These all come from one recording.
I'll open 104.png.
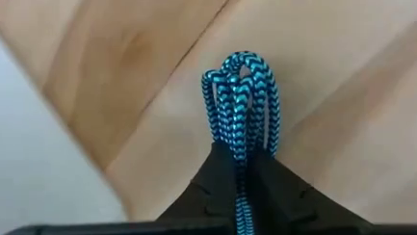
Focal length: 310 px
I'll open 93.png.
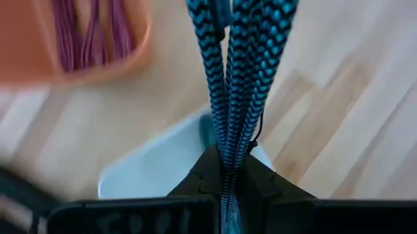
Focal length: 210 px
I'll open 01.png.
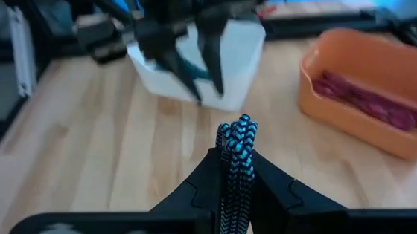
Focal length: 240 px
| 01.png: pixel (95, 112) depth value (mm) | 396 |
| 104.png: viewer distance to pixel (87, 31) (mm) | 115 |
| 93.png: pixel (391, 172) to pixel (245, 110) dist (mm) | 297 |
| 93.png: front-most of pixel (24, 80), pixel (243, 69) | pixel (243, 69) |
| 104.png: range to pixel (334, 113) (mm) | 116 |
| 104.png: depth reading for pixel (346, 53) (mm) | 105 |
